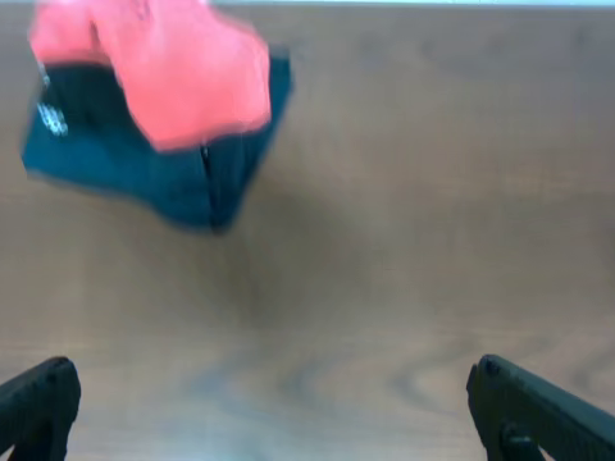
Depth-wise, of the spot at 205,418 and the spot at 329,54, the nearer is the spot at 205,418.
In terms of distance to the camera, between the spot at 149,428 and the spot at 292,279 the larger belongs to the spot at 292,279.
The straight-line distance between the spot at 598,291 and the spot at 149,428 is 51.7cm.
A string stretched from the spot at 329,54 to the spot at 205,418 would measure 50.4cm.
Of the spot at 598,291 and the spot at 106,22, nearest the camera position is the spot at 106,22.
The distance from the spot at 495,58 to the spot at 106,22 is 53.5cm.
